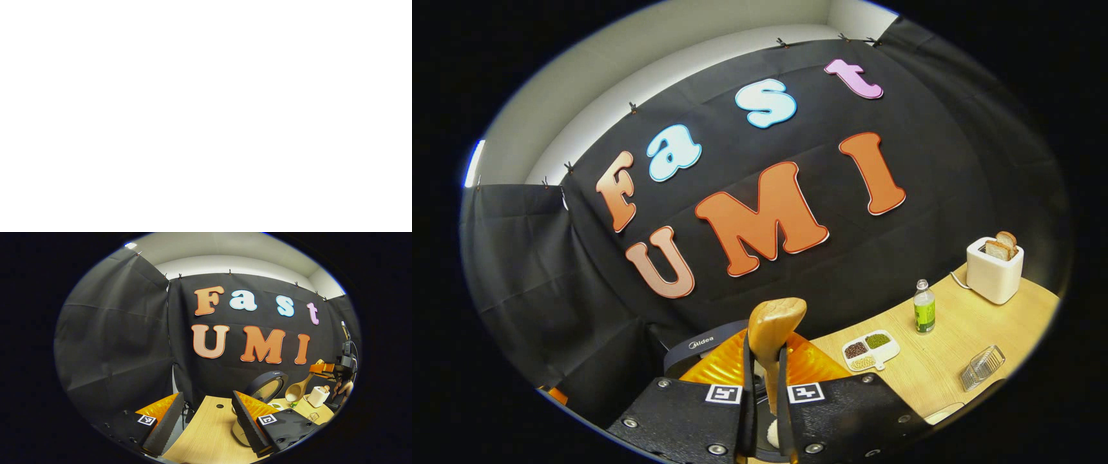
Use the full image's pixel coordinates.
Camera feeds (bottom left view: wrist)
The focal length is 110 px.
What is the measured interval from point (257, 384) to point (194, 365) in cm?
74.8

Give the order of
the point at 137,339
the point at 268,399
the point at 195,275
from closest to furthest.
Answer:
1. the point at 268,399
2. the point at 137,339
3. the point at 195,275

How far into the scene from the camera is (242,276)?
2.342 ft

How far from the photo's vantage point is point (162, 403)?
103 millimetres

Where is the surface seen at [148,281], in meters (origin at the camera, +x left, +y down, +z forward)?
(0.475, -0.632, 0.568)

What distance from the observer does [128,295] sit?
421 mm

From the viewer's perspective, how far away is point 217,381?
2.930 feet

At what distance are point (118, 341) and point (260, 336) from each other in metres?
0.956

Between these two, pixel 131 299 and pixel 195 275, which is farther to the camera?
pixel 195 275

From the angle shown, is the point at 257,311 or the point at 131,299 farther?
the point at 257,311

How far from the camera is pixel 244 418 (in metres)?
0.081

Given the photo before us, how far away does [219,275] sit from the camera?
2.516ft

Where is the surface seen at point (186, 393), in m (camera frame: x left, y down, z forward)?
(0.217, 0.556, 1.043)

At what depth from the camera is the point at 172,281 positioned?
0.878 metres

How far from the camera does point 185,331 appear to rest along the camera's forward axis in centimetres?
94.3

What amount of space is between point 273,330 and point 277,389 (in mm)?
543

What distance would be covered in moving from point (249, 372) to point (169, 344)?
0.774 m
